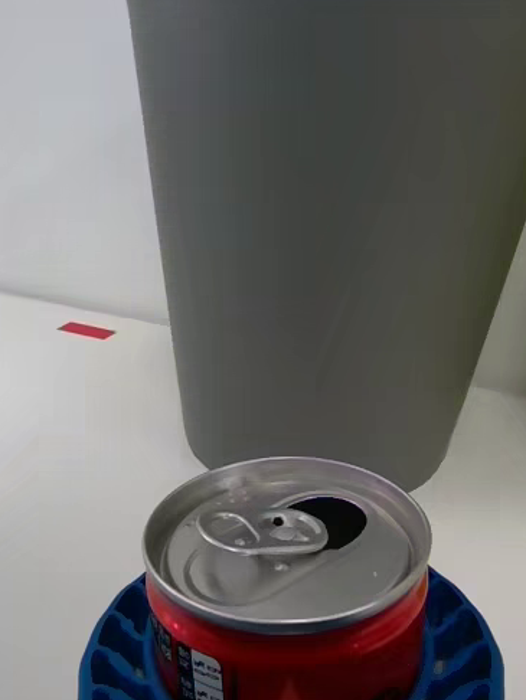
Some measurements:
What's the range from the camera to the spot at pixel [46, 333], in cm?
Estimated at 45.9 centimeters.
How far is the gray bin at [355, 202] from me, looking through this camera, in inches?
8.1 inches from the camera.
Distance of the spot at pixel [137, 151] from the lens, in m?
It's about 0.435 meters away.
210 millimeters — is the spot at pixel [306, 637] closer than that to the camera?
Yes
